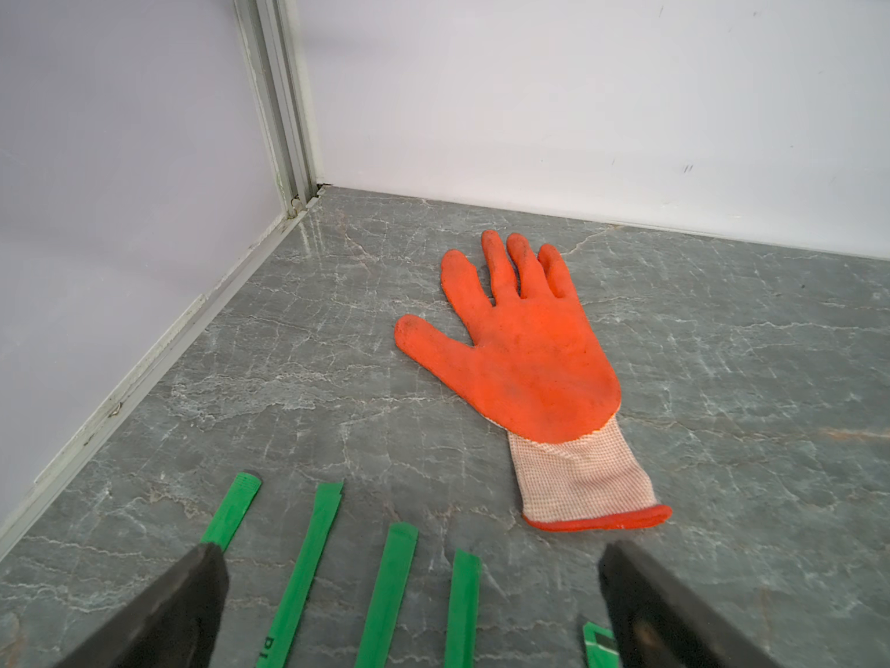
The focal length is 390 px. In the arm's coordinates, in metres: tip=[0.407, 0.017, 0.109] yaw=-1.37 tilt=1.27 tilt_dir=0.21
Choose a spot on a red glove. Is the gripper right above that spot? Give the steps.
Red glove: at (534, 375)
Where the gripper would land: (408, 651)
Gap right in the picture ≈ 0.080 m
Gap up in the picture ≈ 0.131 m
Picture right, in the arm's axes = (cos(yaw), sin(yaw)) = (cos(-1.37), sin(-1.37)) = (0.199, -0.980)
Picture up, in the arm's axes = (-sin(yaw), cos(yaw)) = (0.980, 0.199)
Move = gap right * picture right + gap up * picture up = 0.080 * (0.199, -0.980) + 0.131 * (0.980, 0.199) = (0.144, -0.052) m
Target = tip + move = (0.407, 0.017) + (0.144, -0.052) = (0.551, -0.035) m
Distance to move = sqrt(0.144^2 + (-0.052)^2) = 0.153 m
Lined up (within 0.02 m)? 0.153 >= 0.02, so no
